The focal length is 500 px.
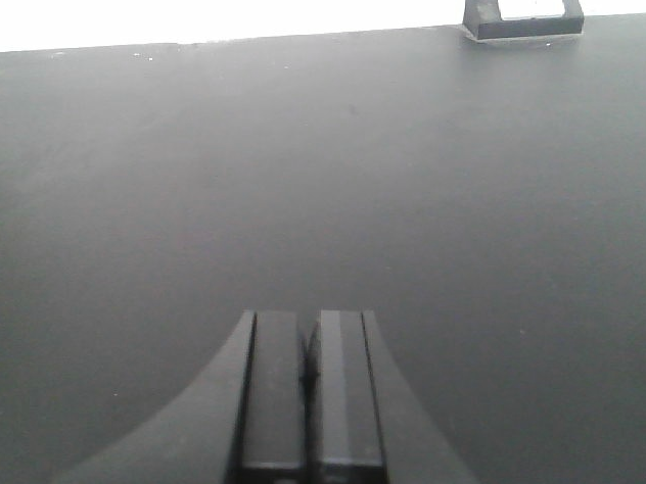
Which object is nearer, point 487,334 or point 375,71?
point 487,334

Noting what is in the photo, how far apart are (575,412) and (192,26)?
0.79 m

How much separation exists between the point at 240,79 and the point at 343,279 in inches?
16.69

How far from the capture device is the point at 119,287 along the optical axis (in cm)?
33.2

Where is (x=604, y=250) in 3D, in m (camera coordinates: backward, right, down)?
(-0.341, 0.186, 0.005)

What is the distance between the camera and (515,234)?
359 mm

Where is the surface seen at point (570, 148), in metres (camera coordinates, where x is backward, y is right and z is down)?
(-0.454, 0.220, -0.084)

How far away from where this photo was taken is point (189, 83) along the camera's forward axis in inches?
25.74

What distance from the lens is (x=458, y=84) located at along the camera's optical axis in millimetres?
595

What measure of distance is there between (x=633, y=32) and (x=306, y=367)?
869mm

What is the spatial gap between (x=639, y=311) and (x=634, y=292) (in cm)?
1.7

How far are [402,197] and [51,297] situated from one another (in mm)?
261

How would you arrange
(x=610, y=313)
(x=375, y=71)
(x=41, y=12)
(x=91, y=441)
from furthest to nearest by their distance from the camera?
(x=41, y=12) > (x=375, y=71) > (x=610, y=313) > (x=91, y=441)

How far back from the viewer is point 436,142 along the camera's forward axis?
1.568ft

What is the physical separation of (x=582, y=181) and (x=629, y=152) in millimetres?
73

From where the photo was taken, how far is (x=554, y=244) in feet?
1.15

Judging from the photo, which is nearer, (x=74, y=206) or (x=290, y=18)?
(x=74, y=206)

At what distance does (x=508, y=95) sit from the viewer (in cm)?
55.6

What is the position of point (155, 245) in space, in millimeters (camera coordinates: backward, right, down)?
(-369, -123, 3)

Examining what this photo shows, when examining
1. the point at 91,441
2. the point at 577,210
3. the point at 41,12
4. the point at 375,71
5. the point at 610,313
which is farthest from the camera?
the point at 41,12

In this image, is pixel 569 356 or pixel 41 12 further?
pixel 41 12

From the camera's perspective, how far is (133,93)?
629 millimetres

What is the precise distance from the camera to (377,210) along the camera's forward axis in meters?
0.39
